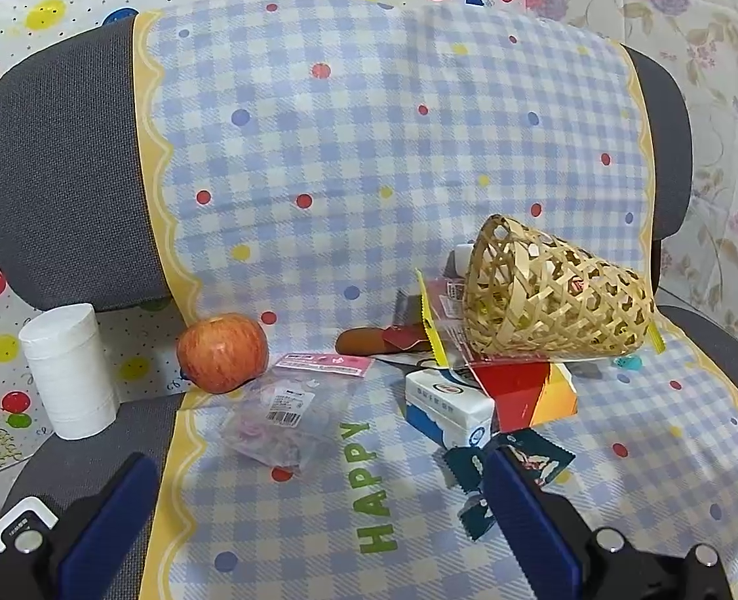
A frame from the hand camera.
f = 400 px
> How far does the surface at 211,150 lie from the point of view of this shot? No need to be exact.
Estimated at 12 inches.
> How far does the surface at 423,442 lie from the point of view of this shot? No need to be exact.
Estimated at 11 inches.
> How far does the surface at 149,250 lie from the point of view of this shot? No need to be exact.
Estimated at 12 inches.
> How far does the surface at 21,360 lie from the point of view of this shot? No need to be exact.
Estimated at 15 inches.
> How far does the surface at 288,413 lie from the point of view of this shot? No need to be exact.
Estimated at 13 inches.
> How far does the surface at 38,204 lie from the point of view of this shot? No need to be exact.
Estimated at 10 inches.
